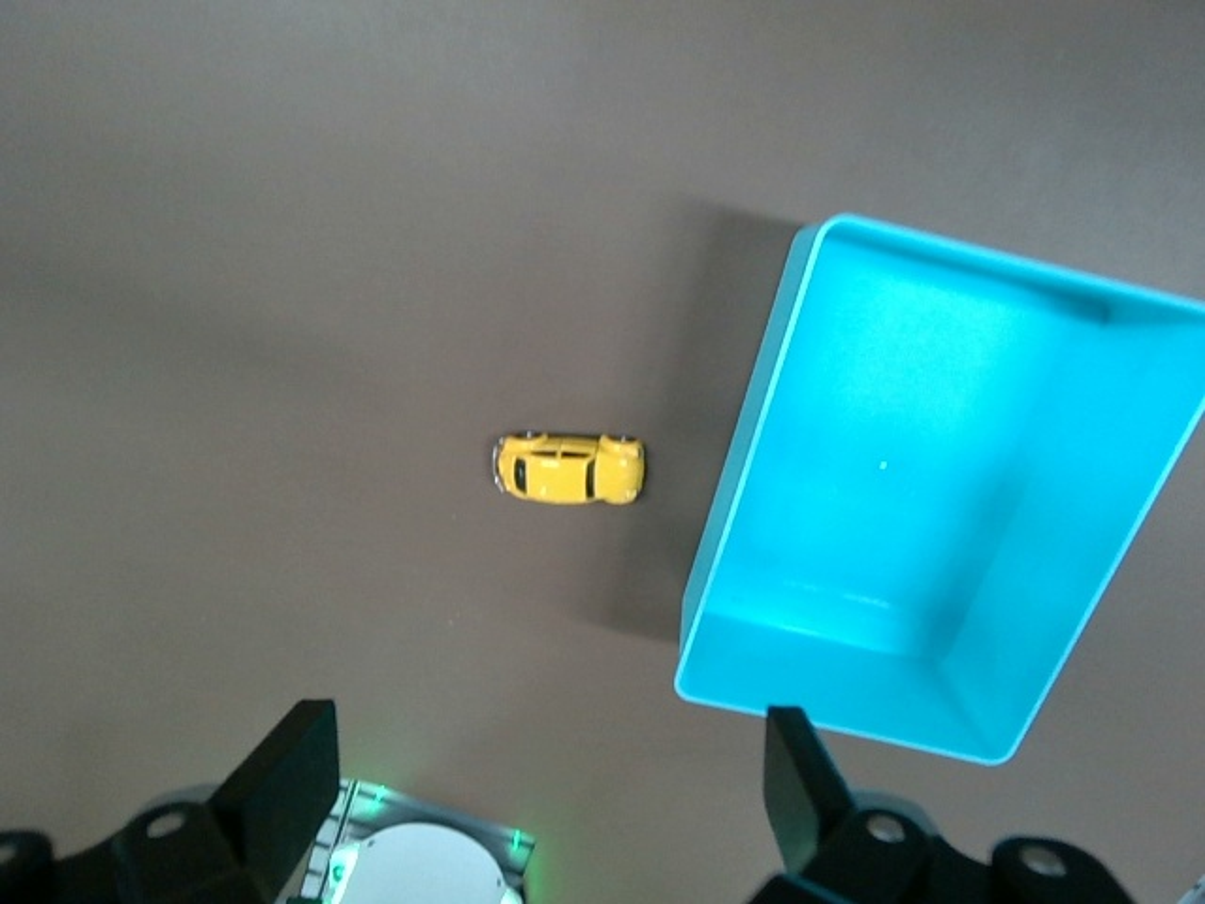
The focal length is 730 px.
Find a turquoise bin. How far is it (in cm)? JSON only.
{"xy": [968, 419], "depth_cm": 51.8}
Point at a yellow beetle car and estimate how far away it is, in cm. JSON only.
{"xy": [558, 469], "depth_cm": 51.7}
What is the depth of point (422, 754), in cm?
65.1
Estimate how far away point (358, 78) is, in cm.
46.3
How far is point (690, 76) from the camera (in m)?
0.454
